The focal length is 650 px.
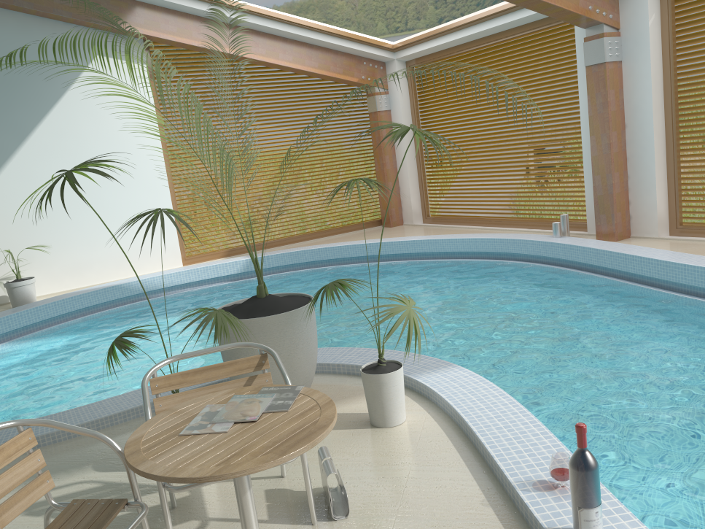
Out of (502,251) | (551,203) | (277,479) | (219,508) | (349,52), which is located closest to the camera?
(219,508)

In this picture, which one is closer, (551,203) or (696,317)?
(696,317)

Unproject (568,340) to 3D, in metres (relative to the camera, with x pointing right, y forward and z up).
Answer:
(1.84, 5.51, -0.65)

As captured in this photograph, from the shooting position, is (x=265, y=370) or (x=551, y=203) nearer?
(x=265, y=370)

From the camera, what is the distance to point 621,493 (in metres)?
3.19

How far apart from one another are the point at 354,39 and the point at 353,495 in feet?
31.4

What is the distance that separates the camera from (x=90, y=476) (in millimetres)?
3529

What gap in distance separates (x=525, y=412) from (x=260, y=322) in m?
1.60

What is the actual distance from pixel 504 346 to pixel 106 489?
3.43 m

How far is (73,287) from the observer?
9.86 m

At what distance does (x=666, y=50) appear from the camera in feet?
25.2

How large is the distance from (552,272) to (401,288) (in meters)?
1.90

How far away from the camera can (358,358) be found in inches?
184

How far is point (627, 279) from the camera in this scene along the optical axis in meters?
7.26

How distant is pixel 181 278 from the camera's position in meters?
9.92

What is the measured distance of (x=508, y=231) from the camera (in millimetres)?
10097

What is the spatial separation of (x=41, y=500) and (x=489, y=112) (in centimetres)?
911

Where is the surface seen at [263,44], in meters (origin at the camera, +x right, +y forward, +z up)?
(-1.48, 10.78, 3.66)

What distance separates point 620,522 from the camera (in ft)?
7.91

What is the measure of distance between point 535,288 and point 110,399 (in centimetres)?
482

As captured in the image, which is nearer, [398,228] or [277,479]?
[277,479]

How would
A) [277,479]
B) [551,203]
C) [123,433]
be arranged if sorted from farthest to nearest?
[551,203] → [123,433] → [277,479]

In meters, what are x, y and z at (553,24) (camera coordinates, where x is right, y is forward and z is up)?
(2.78, 8.96, 3.31)
